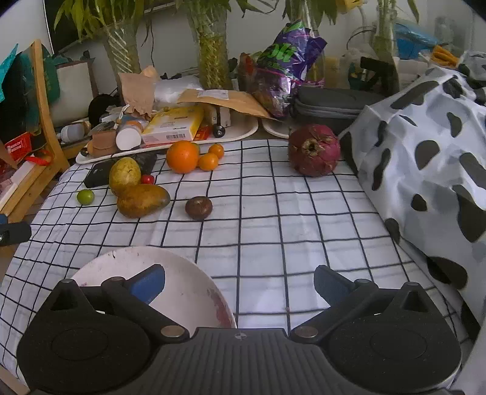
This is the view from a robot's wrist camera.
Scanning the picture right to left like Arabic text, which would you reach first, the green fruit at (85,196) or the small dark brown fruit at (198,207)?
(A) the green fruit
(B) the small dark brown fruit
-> B
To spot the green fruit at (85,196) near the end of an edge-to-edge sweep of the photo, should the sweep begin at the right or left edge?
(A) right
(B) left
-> A
